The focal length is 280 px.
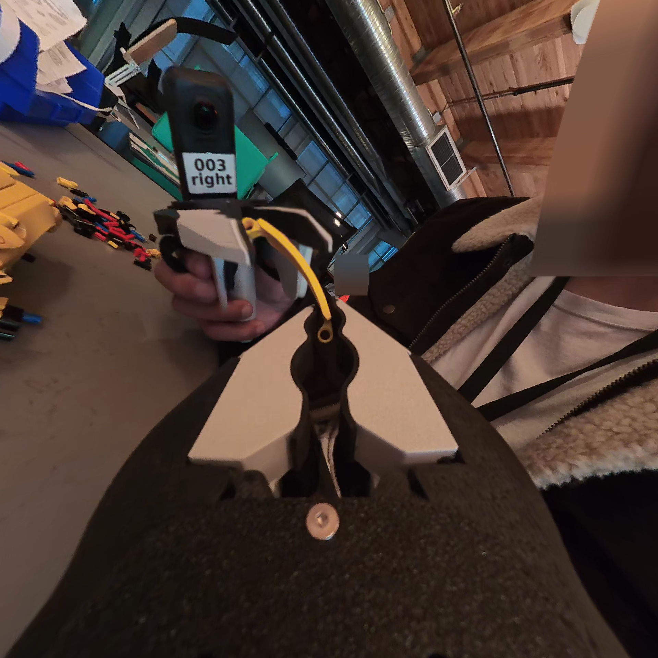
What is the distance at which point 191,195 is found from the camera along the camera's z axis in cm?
22.9

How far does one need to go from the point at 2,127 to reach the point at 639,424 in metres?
0.61

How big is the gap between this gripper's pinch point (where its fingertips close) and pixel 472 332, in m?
0.21

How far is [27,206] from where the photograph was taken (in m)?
0.16

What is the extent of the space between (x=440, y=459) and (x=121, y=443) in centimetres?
16.3

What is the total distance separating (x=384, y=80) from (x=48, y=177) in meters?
3.85

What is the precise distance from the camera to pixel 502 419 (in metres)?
0.23

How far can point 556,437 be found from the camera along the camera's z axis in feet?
0.59

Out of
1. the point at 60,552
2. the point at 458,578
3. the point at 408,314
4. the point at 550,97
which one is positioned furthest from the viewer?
the point at 550,97

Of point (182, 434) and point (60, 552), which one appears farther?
point (60, 552)

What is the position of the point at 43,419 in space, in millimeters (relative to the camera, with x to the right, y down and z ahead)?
(-134, 43, 130)

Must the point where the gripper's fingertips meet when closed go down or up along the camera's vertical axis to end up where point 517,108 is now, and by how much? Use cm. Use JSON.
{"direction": "up", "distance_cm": 244.5}

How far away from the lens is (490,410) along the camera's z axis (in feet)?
0.76

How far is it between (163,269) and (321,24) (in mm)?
5848

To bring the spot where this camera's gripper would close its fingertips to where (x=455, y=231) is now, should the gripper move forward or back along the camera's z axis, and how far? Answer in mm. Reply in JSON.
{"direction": "forward", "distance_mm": 208}

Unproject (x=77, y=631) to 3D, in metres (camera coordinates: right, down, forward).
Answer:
(-0.035, 0.042, 0.038)

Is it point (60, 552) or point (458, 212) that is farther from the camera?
point (458, 212)

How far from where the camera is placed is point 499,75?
2.94m

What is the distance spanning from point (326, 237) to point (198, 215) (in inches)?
2.89

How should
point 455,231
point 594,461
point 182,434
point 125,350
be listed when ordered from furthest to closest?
point 455,231 → point 125,350 → point 594,461 → point 182,434

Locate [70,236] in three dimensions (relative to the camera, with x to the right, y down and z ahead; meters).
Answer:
(-0.230, -0.082, 0.245)

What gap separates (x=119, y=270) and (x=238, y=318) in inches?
5.51

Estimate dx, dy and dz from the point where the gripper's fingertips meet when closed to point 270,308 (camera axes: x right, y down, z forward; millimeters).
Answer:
(-54, -5, 104)

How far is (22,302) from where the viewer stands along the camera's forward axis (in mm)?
166

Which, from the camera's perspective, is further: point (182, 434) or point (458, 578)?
point (182, 434)

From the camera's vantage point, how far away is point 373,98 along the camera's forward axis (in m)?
4.50

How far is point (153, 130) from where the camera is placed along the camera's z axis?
3.554 feet
